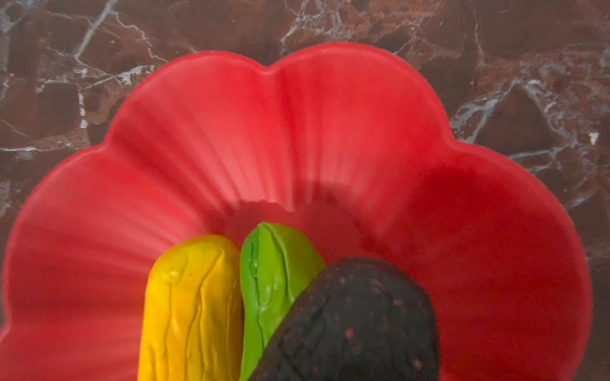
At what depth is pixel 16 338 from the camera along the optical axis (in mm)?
149

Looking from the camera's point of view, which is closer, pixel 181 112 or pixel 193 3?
pixel 181 112

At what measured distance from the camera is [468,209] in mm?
117

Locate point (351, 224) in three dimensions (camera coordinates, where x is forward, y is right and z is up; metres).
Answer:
(0.162, 0.027, -0.018)

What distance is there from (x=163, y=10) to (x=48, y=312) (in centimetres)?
20.0

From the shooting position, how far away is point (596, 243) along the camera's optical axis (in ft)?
0.428

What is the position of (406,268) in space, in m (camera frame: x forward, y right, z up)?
(0.146, 0.053, -0.038)

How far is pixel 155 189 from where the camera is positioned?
0.172 m

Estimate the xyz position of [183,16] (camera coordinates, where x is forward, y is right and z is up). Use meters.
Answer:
(0.233, -0.086, 0.118)

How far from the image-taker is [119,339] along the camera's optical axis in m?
0.168

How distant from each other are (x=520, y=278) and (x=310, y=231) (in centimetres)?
10.3

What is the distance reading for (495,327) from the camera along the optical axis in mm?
109

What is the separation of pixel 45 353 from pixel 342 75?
0.188m

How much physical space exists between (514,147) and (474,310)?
88 mm

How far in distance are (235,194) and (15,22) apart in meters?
0.256

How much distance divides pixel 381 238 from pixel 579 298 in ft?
0.274

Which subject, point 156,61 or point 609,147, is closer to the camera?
point 609,147

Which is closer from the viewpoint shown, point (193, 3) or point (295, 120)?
point (295, 120)

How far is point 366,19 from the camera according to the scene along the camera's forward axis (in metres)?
0.192

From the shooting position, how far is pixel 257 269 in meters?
0.124

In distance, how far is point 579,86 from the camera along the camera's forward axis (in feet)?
0.488
